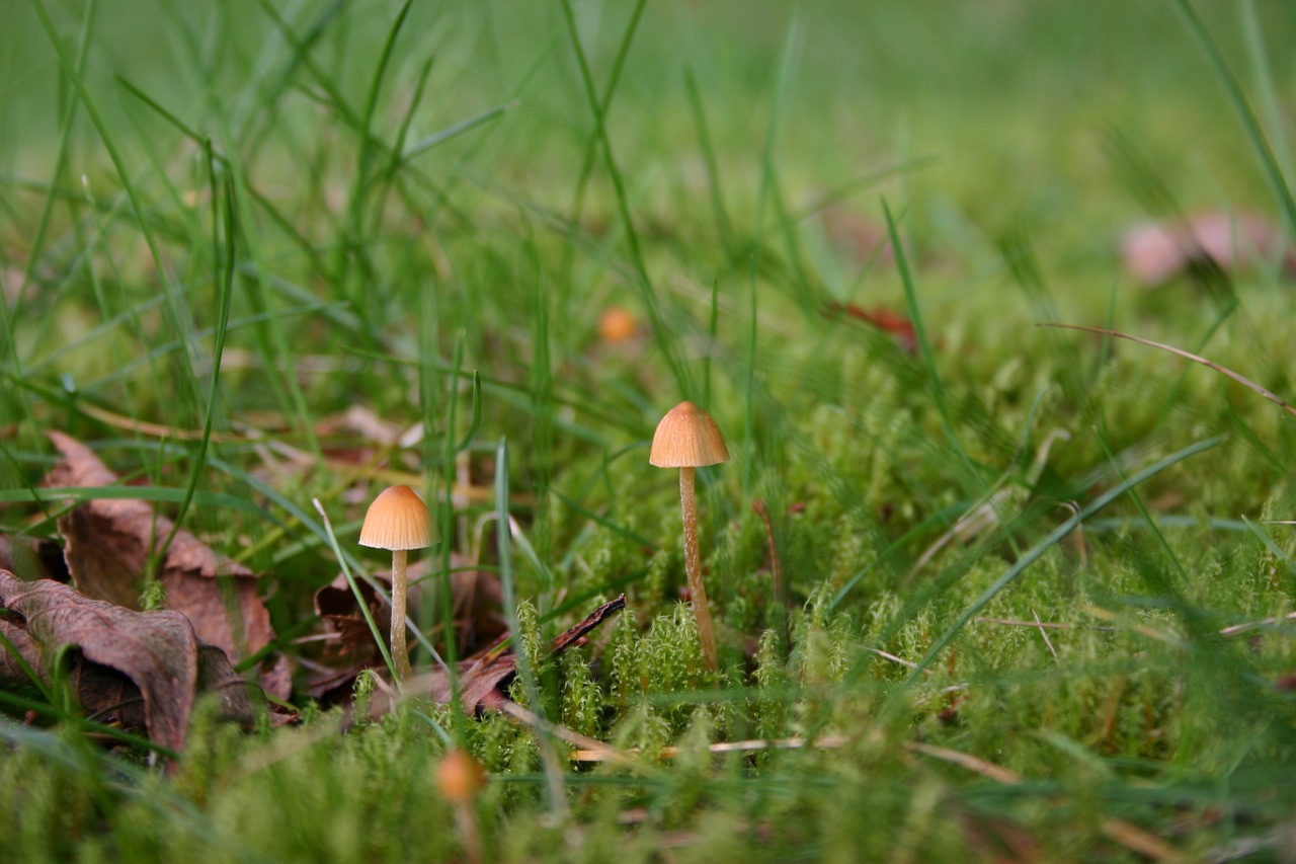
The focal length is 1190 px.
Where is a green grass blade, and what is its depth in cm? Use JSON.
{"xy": [1050, 544], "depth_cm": 16.8}
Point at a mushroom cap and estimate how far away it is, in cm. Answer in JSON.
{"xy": [687, 439], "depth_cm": 18.2}
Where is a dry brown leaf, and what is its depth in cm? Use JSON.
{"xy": [181, 572], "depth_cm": 20.3}
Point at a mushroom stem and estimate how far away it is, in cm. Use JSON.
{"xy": [695, 567], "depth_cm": 18.3}
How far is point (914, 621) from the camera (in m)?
0.187
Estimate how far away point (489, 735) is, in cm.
16.8
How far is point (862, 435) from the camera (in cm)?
24.5
